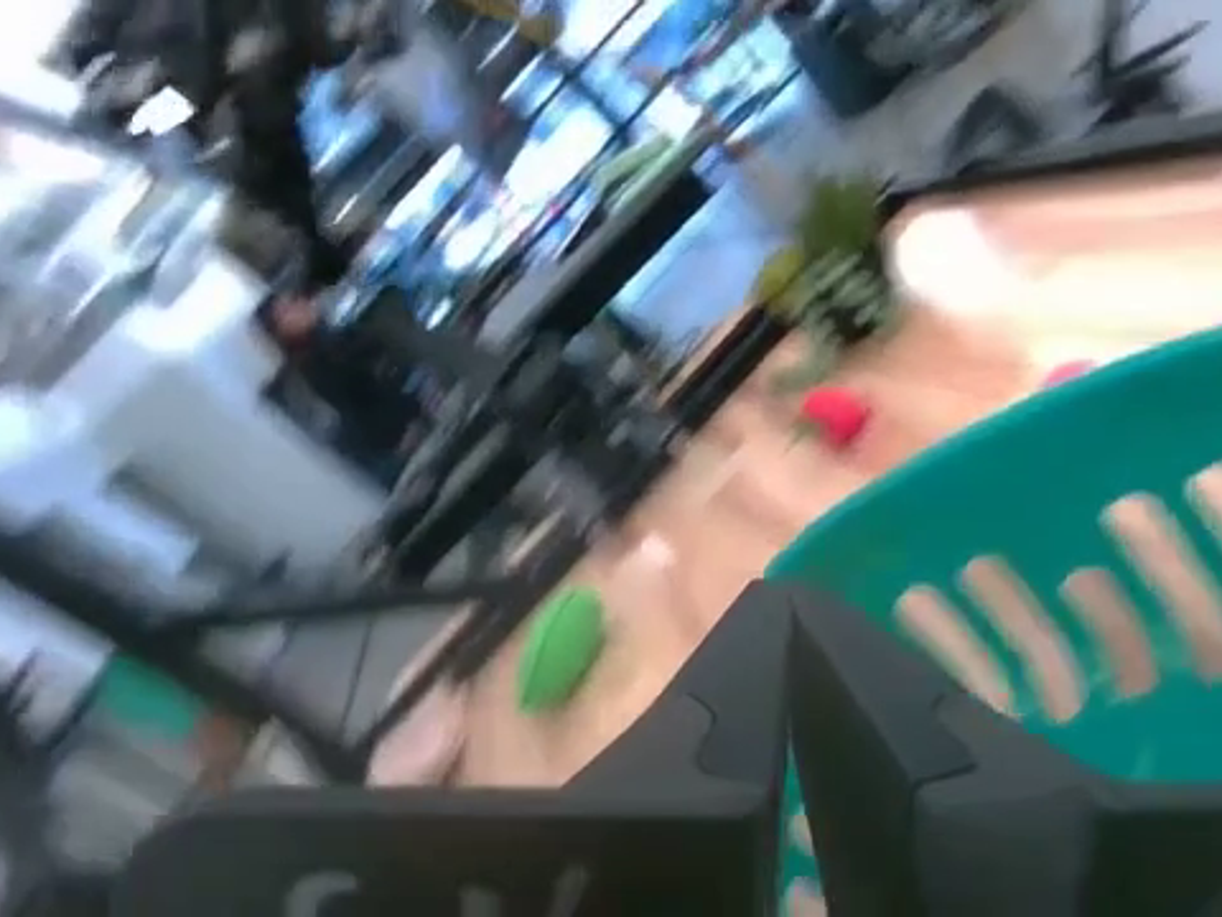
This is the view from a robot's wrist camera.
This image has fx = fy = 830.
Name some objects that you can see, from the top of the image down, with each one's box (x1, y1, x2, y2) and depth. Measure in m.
- red strawberry toy: [797, 387, 871, 451], 0.531 m
- green oval toy: [517, 588, 606, 713], 0.579 m

